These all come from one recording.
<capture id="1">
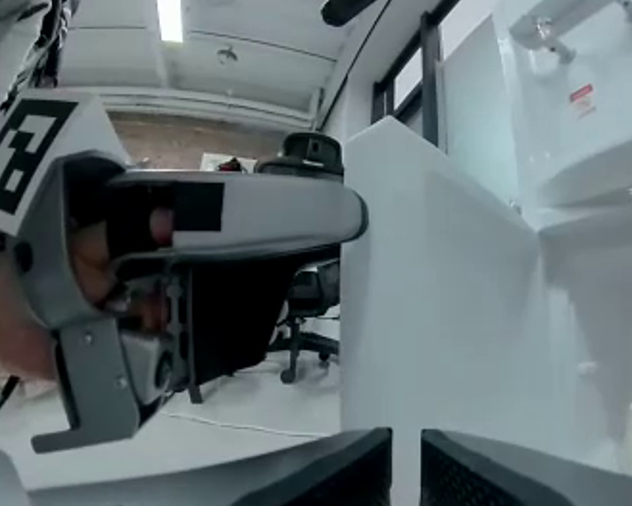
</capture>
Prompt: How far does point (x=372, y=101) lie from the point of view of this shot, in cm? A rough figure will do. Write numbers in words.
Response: Two hundred eighty-three centimetres.

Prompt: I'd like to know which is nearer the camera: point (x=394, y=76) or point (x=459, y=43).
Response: Point (x=459, y=43).

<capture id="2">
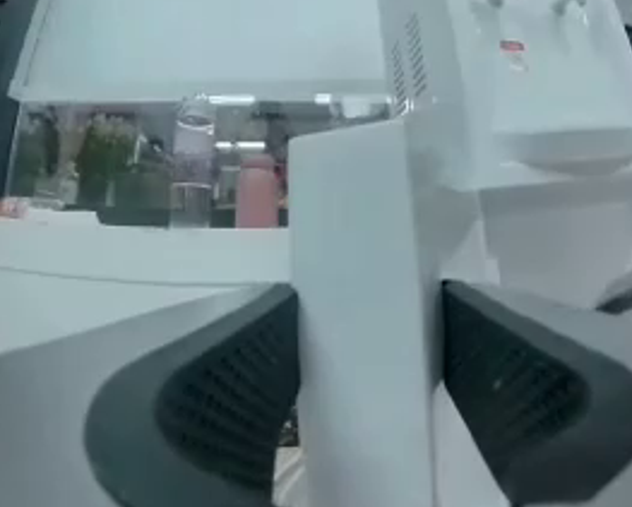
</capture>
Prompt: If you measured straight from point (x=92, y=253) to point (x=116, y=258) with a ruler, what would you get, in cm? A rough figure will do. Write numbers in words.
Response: Five centimetres.

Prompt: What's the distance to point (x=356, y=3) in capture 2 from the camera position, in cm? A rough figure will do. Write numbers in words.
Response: Ninety-eight centimetres.

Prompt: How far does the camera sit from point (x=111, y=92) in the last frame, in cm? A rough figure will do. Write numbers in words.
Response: Ninety-seven centimetres.

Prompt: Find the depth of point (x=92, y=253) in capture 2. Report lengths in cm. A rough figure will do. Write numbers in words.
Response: Sixty-three centimetres.

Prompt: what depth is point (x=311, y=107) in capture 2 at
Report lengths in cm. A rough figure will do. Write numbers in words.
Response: One hundred centimetres.

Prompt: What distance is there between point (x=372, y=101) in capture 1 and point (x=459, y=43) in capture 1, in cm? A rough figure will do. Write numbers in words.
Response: One hundred thirty-one centimetres.

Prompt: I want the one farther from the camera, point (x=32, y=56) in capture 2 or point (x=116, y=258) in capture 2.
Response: Point (x=32, y=56) in capture 2.

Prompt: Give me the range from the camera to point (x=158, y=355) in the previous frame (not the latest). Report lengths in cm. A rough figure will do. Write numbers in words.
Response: Eleven centimetres.

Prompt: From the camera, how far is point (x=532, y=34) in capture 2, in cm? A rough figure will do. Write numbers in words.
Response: Thirty-five centimetres.

